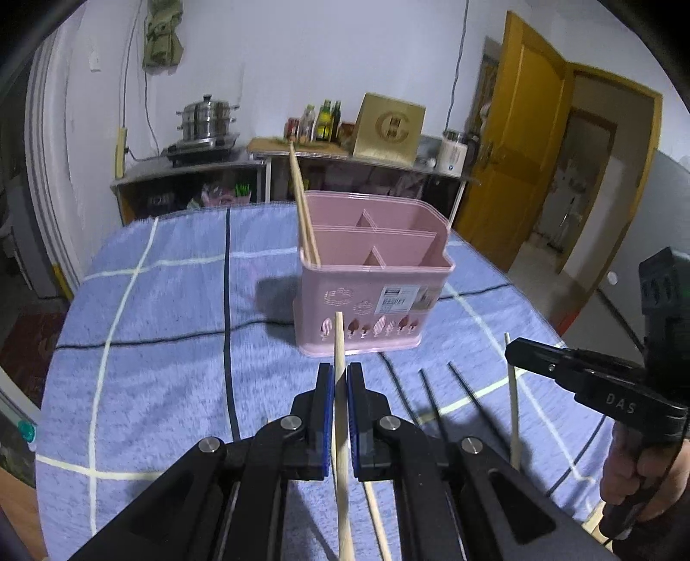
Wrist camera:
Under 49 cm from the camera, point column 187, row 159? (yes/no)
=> no
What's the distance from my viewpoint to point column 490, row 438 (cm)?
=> 21.8 cm
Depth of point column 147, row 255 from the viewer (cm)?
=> 35.5 cm
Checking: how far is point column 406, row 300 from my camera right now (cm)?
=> 25.2 cm
